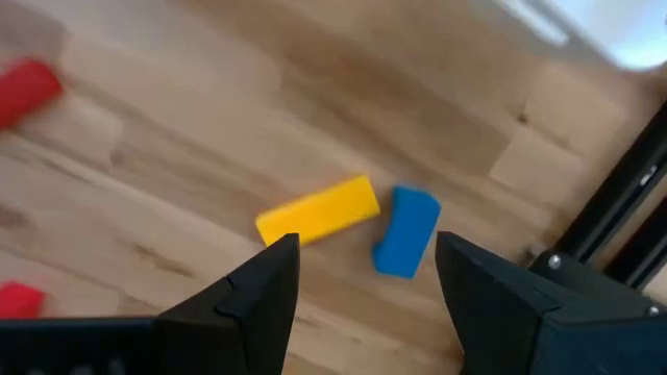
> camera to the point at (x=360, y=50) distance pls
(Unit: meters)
0.230m.
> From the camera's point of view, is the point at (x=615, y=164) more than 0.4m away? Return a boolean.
False
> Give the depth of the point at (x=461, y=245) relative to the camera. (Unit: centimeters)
9.4cm.
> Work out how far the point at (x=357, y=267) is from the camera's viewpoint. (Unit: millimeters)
278mm.
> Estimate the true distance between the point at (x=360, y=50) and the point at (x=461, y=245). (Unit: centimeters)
17.7cm.
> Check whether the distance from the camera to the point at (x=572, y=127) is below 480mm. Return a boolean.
True
